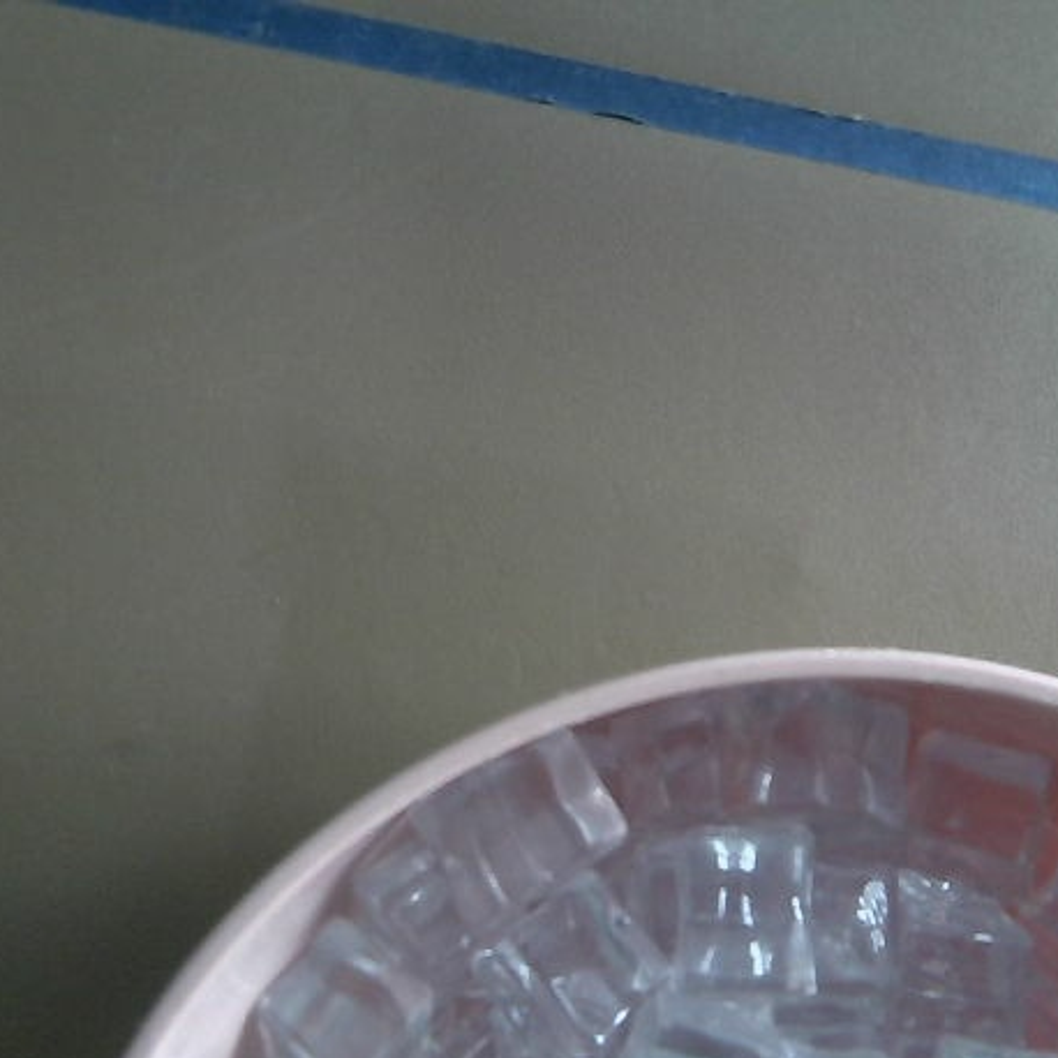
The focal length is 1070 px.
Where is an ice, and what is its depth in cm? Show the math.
Position in the image: (978, 798)
Edges: (959, 879), (991, 747)
Apparent span = sqrt((991 - 959)^2 + (879 - 747)^2) = 136 px
True span: about 2.4 cm
Depth = focal length * true span / apparent span = 1070 * 2.4 / 136 = 18.9 cm
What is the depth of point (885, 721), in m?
0.171
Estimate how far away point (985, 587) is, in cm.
23.4
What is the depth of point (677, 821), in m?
0.175
